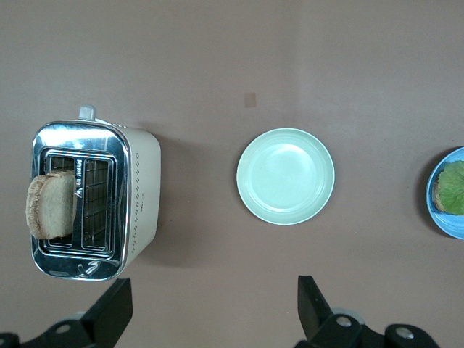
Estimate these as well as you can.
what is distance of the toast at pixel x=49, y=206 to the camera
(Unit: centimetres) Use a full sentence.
The toast at pixel x=49, y=206 sits 40.1 cm from the camera.

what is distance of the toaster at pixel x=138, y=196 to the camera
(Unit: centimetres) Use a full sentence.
The toaster at pixel x=138, y=196 sits 46.4 cm from the camera.

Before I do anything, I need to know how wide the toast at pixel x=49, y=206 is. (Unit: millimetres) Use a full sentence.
The physical width of the toast at pixel x=49, y=206 comes out to 70 mm.

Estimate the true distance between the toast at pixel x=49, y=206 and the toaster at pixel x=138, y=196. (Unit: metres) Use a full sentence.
The estimated distance from the toaster at pixel x=138, y=196 to the toast at pixel x=49, y=206 is 0.125 m.

